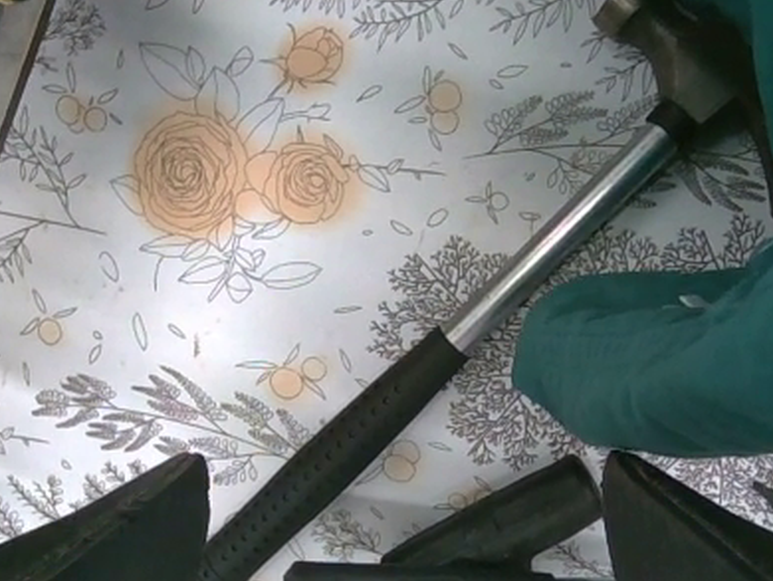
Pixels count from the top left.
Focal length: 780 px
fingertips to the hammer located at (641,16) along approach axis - 14 cm
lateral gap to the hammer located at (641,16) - 7 cm to the right
